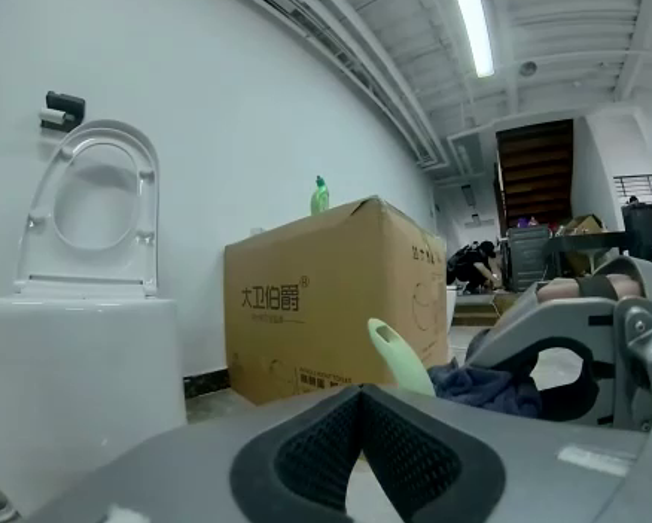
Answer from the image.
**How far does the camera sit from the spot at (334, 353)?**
~532 millimetres

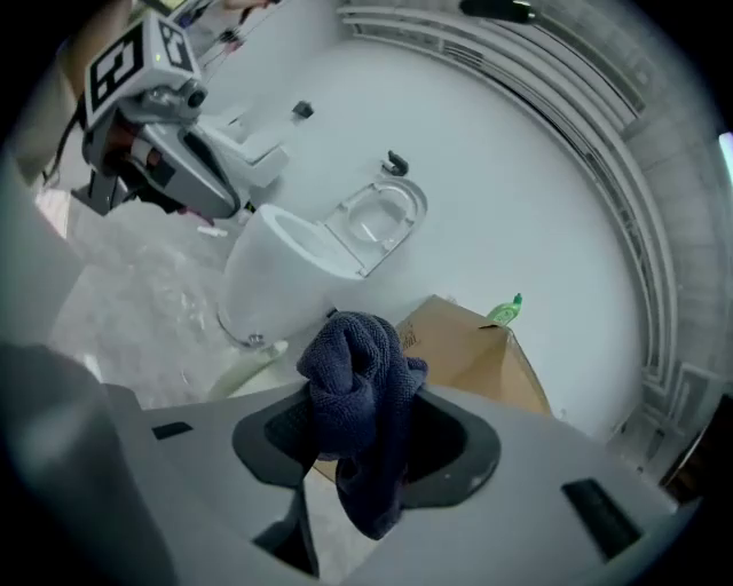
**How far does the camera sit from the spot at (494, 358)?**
~270 millimetres

